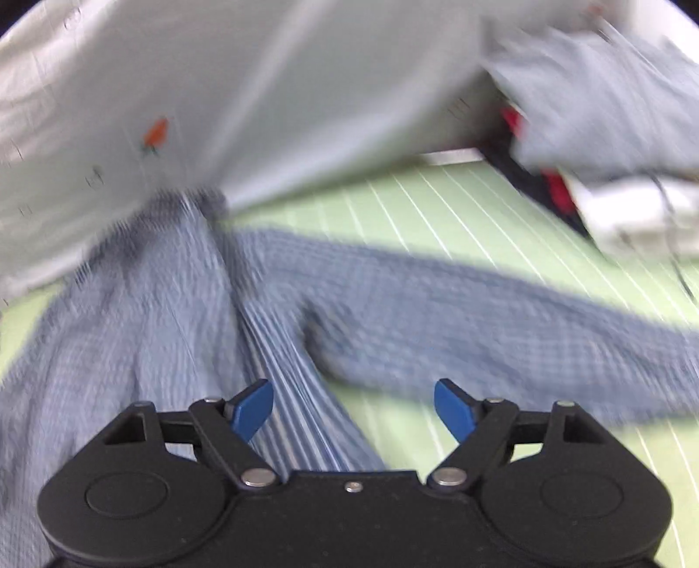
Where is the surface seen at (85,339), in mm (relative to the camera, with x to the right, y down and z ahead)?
(-306, 40, 270)

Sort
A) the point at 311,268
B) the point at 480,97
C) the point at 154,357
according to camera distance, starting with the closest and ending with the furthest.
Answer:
the point at 154,357, the point at 311,268, the point at 480,97

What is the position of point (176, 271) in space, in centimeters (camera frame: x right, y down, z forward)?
(-20.6, -3.6, 32.8)

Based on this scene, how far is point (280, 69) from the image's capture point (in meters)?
0.294

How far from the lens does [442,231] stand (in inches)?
13.65

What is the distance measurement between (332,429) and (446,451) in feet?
0.256

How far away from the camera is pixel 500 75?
28.9cm

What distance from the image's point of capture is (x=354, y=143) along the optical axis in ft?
1.250

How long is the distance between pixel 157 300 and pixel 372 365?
9.43 inches

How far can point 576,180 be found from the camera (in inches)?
11.24

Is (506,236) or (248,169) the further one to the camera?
(248,169)

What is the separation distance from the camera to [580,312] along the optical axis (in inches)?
9.18

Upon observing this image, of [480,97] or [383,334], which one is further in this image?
[480,97]

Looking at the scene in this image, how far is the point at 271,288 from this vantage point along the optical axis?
11.80 inches

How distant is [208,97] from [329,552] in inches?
16.78

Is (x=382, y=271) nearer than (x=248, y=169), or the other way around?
(x=382, y=271)

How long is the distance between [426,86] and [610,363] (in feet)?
1.206

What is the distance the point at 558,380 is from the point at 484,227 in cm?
20.3

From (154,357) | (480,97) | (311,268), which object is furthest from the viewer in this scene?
(480,97)

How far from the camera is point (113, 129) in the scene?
0.283m

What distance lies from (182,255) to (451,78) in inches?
15.77

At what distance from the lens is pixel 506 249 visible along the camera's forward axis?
317 millimetres

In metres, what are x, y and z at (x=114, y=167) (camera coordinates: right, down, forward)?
(-0.338, -0.189, 0.328)
